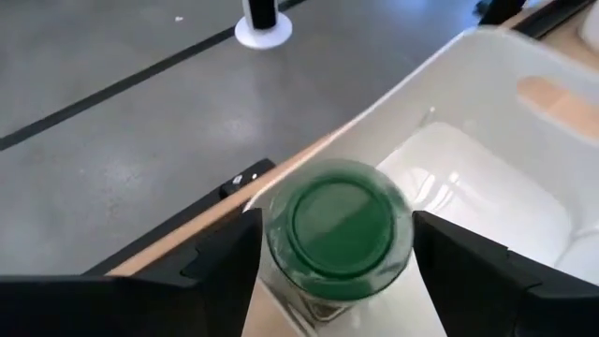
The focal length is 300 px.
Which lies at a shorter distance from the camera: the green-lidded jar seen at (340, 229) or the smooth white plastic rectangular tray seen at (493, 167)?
the green-lidded jar
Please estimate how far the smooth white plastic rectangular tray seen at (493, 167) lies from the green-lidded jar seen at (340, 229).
~0.183 m
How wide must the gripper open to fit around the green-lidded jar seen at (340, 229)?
~0.044 m
